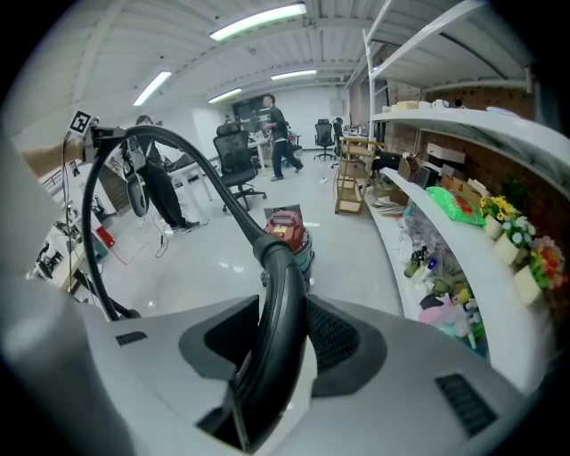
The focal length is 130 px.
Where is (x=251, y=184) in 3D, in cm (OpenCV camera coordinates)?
(-64.3, -91.9, 254.2)

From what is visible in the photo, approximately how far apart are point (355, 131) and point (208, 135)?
181.98 inches

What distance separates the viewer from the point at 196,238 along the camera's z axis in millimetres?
1450

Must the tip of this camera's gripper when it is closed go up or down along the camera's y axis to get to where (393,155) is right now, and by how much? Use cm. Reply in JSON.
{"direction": "up", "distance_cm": 75.0}

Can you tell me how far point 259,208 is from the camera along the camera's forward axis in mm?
1760

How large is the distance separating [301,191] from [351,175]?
929 millimetres

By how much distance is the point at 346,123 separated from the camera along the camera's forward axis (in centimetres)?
405.0

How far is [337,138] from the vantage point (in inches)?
92.68

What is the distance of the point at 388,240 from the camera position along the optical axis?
842 mm

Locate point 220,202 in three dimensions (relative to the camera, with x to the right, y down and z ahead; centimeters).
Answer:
(-107.9, -48.5, 213.1)

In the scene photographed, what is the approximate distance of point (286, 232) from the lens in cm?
68.0

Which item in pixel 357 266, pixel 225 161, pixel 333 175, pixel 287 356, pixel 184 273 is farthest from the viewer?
pixel 333 175

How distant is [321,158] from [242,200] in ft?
10.087

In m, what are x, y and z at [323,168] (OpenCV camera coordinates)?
(0.923, -1.457, 2.903)

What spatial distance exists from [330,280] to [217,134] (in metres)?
2.241

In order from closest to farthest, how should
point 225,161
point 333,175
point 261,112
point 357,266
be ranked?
1. point 357,266
2. point 225,161
3. point 333,175
4. point 261,112

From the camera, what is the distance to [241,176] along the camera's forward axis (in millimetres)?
1598

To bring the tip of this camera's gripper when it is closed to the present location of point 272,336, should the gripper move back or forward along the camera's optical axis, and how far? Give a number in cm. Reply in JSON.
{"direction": "back", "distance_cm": 2.2}

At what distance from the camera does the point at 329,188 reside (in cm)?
202.7

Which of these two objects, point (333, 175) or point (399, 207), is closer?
point (399, 207)

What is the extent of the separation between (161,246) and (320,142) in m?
4.532

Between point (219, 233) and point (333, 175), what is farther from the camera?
point (333, 175)

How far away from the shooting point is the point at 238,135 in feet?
5.300

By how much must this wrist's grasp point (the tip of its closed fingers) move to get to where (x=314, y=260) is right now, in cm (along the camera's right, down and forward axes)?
(24.7, 17.6, 91.6)

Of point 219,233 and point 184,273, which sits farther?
point 219,233

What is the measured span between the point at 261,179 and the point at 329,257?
92.36 inches

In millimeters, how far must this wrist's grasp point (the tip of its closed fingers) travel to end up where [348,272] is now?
948
